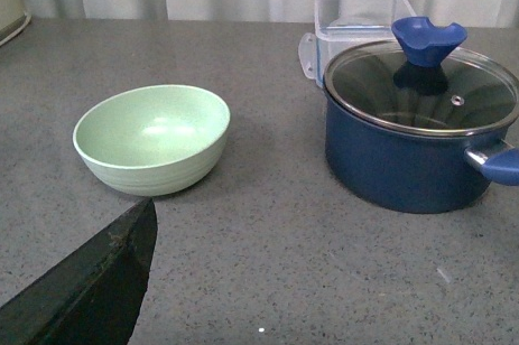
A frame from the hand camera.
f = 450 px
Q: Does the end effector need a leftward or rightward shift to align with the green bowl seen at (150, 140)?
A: left
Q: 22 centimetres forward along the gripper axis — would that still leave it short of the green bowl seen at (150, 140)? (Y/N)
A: Y
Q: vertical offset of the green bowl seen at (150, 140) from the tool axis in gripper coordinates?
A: down 18.3 centimetres
